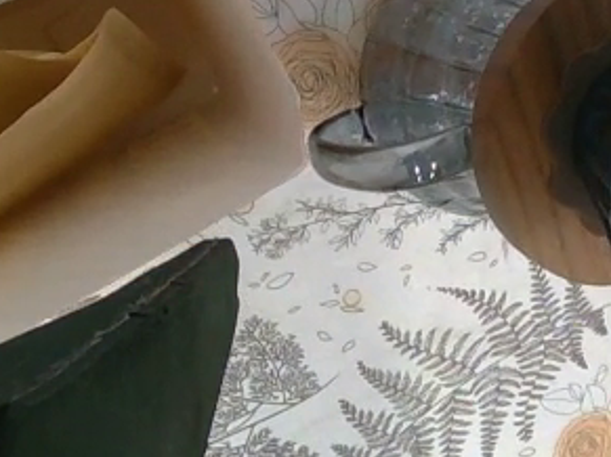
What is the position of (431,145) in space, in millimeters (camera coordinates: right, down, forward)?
(38, -25, 242)

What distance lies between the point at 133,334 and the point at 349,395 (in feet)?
0.866

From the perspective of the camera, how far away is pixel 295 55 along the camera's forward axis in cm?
30.9

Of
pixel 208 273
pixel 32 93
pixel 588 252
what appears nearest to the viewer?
pixel 208 273

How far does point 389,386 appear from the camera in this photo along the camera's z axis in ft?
1.192

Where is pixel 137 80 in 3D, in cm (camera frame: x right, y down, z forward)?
(-4.7, -4.2, 24.0)

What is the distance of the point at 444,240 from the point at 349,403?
81 mm

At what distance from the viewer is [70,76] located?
184 mm

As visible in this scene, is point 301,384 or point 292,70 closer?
point 292,70

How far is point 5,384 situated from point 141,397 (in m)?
0.024

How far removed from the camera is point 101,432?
97mm

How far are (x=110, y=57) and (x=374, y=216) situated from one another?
0.537 feet

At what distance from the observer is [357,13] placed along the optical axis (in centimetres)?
30.9

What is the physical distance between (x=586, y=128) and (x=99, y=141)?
0.147 m

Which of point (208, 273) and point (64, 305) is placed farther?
point (64, 305)

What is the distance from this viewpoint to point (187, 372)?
0.126m

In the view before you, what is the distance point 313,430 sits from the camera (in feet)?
1.178

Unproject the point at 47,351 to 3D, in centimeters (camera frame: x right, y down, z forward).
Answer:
(-2.8, 1.3, 9.8)

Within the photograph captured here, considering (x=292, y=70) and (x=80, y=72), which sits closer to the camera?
(x=80, y=72)

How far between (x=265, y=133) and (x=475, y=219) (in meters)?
0.178

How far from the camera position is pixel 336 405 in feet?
1.176

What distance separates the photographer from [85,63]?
0.185 meters

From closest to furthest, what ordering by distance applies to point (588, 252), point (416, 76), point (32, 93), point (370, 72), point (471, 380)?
point (32, 93) → point (588, 252) → point (416, 76) → point (370, 72) → point (471, 380)
